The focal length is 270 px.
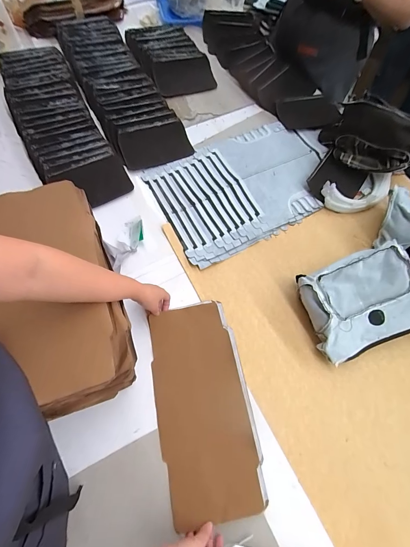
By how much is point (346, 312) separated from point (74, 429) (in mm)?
647

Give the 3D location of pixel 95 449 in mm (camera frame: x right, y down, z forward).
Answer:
(-224, 360, 548)

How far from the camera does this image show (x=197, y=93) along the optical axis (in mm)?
983

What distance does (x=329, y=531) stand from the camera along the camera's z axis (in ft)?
1.660

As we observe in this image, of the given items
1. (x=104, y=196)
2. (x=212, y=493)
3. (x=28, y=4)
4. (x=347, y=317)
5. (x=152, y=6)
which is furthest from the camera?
(x=152, y=6)

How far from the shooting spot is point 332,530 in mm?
507

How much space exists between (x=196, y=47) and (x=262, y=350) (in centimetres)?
110.0

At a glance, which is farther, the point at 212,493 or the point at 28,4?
the point at 28,4

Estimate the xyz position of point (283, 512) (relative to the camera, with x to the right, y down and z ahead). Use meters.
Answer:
(0.148, 0.453, 0.520)

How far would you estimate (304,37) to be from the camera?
3.217 ft

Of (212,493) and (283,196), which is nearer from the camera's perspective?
(212,493)

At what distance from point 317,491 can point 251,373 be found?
24.2 cm

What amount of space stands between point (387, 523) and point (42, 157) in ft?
3.792

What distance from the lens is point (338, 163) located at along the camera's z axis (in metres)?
0.849

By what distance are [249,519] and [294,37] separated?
1.460 m

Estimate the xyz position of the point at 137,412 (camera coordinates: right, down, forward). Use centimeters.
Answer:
(-14.8, 30.4, 59.0)

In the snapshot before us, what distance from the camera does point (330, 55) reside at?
0.941 m

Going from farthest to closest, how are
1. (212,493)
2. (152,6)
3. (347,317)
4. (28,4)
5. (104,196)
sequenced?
(152,6)
(28,4)
(104,196)
(347,317)
(212,493)

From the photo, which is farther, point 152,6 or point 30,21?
point 152,6

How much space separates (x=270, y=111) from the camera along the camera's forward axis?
987 millimetres

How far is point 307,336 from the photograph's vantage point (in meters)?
0.678

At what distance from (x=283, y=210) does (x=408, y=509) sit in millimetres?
708

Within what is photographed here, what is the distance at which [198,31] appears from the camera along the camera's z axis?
3.568 ft
